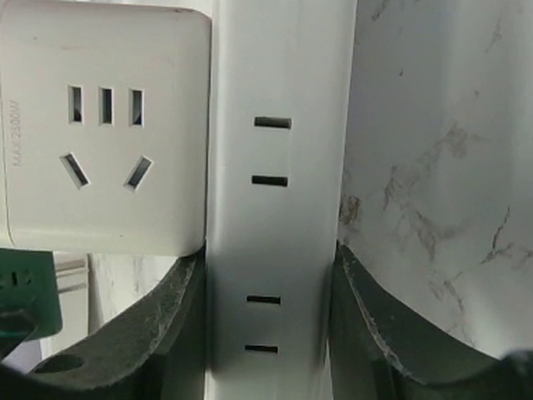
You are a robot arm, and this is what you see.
Q1. After turning this image 90 degrees to the left, is the white plug in the bottom or top half?
A1. Bottom.

Q2. Would the right arm have the shorter reach to the white plug, if arms stood at the photo's left and right edges?
A2. No.

